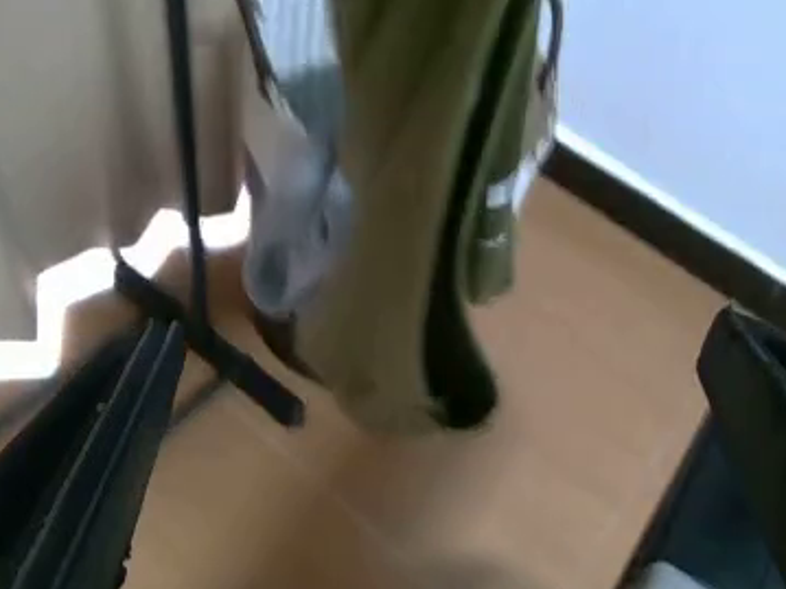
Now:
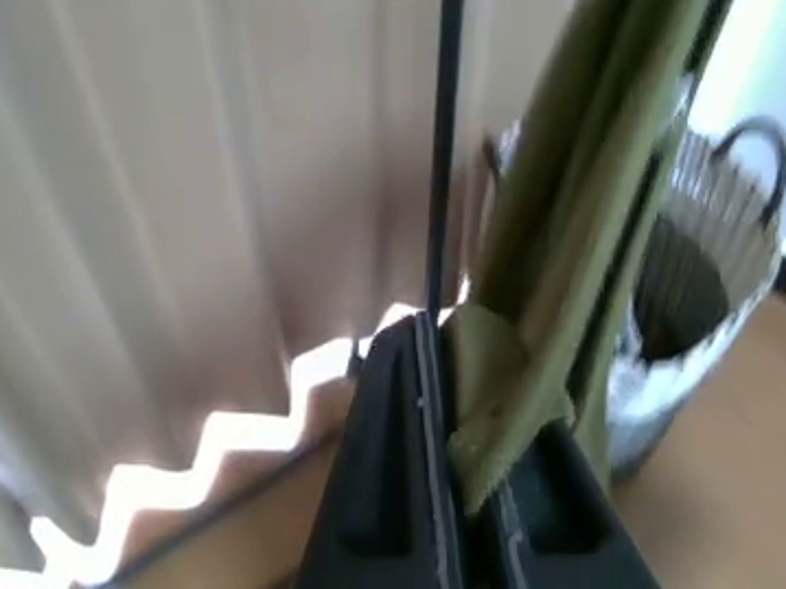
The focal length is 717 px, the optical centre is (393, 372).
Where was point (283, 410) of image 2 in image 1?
[28, 334]
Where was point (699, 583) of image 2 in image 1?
[501, 476]
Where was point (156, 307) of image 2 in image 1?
out of view
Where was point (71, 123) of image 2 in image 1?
out of view
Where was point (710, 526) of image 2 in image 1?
[505, 415]
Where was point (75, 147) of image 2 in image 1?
out of view
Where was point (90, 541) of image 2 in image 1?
out of view
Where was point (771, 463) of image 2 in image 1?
[559, 348]
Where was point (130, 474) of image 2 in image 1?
out of view
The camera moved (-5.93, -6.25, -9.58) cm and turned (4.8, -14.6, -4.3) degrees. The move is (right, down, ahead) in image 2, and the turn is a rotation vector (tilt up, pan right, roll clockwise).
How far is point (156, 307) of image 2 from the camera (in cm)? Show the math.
Same point in image 1: out of view, so can't triangulate
Estimated depth ≈ 94.1 cm
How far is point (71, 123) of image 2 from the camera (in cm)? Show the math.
Same point in image 1: out of view, so can't triangulate
Estimated depth ≈ 71.2 cm
